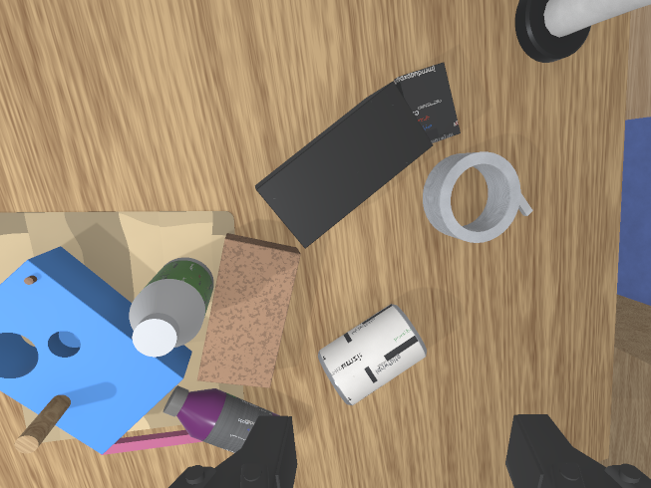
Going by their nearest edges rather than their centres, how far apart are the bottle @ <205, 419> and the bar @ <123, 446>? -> 1.1 cm.
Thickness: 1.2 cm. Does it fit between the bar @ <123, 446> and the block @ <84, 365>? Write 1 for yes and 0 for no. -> 1
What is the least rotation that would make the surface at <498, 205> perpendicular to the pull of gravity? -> 90 deg.
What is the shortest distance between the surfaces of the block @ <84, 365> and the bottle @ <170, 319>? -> 2.5 cm.
